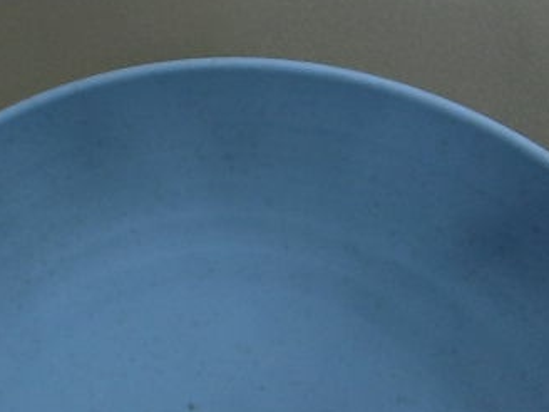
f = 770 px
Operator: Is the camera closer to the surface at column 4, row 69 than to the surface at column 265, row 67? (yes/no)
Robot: no
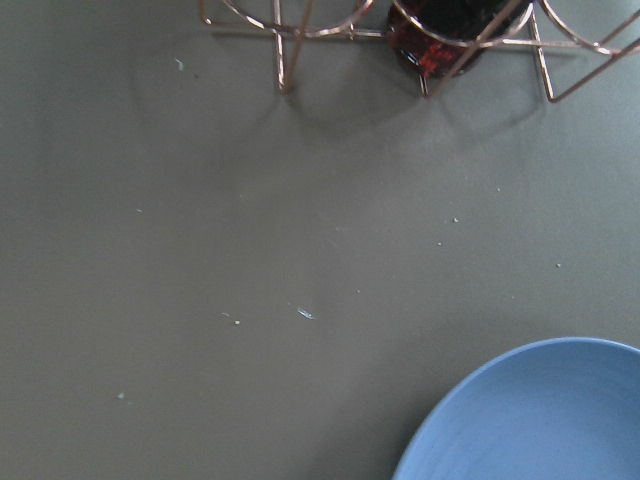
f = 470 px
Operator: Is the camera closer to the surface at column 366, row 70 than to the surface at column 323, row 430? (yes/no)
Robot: no
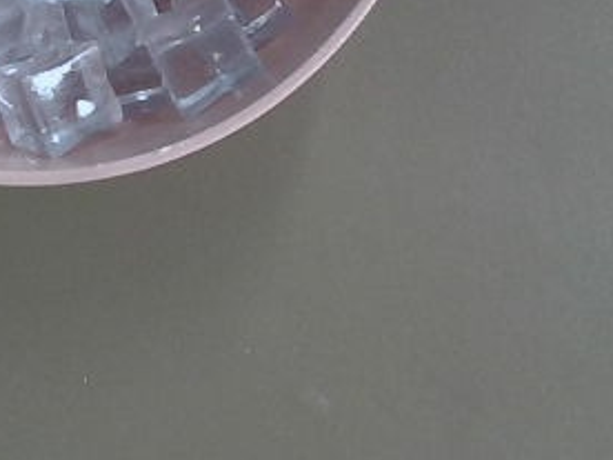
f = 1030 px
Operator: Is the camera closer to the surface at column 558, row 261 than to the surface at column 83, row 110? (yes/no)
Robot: no
